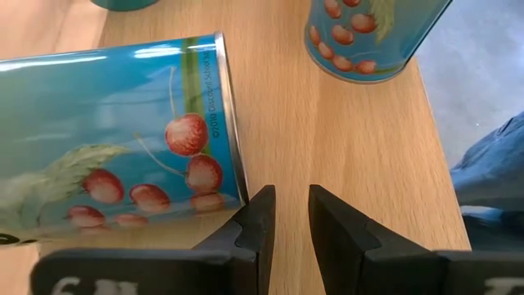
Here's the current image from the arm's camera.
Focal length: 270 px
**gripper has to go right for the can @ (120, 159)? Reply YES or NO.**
NO.

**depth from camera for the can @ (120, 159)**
8.0 centimetres.

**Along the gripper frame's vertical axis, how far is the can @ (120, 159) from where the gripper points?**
Up 2.5 centimetres.

